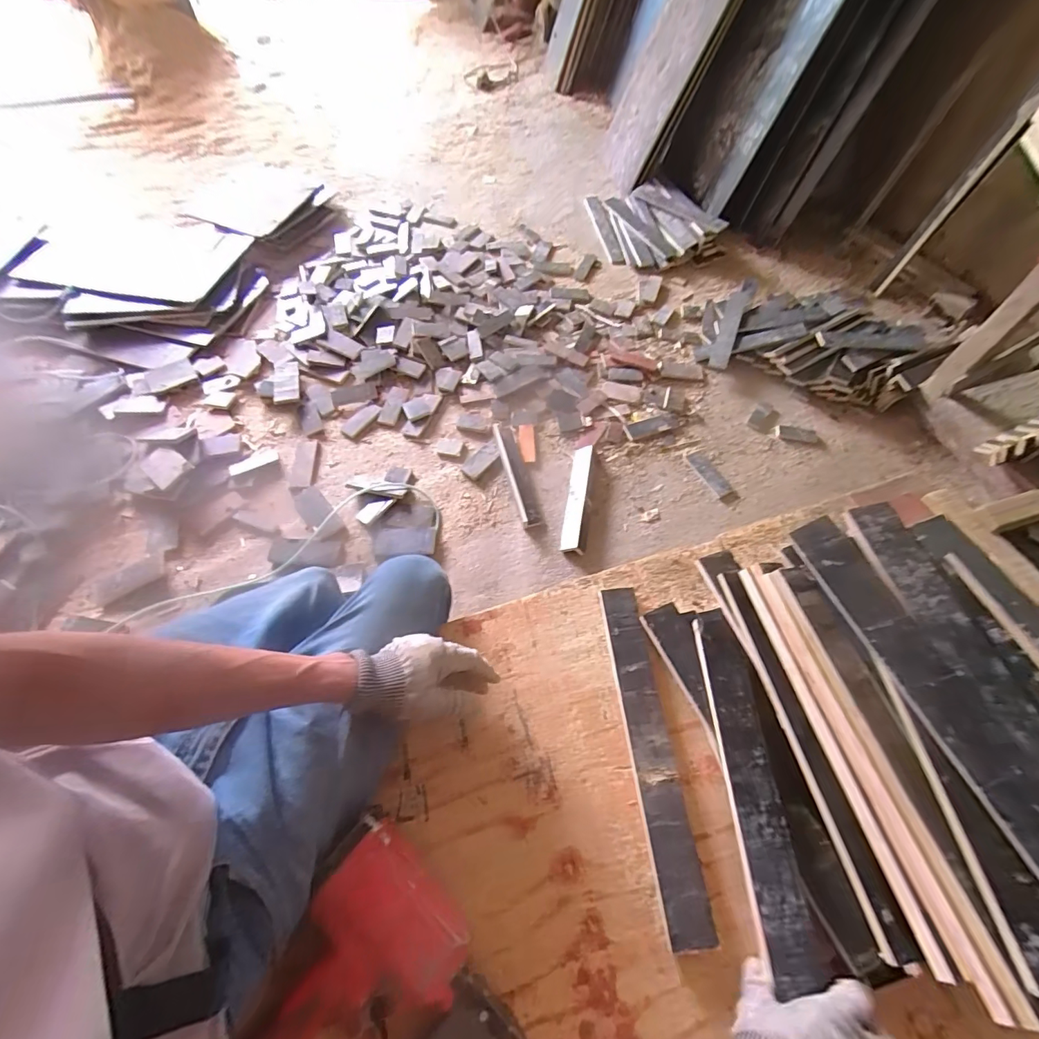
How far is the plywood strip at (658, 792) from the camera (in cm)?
55.9
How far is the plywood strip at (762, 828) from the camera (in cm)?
52.0
